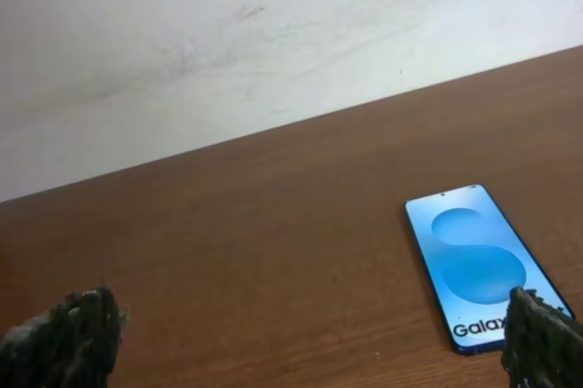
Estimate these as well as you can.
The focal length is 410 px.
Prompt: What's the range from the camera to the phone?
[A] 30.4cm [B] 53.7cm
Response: [A] 30.4cm

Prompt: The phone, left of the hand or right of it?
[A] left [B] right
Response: [B] right

